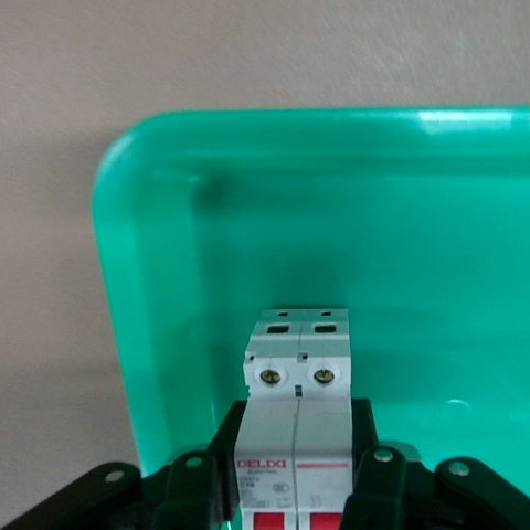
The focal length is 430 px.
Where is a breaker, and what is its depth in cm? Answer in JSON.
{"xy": [295, 438], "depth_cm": 13.3}
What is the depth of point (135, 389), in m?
0.169
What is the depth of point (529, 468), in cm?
20.7
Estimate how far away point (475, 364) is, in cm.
18.9
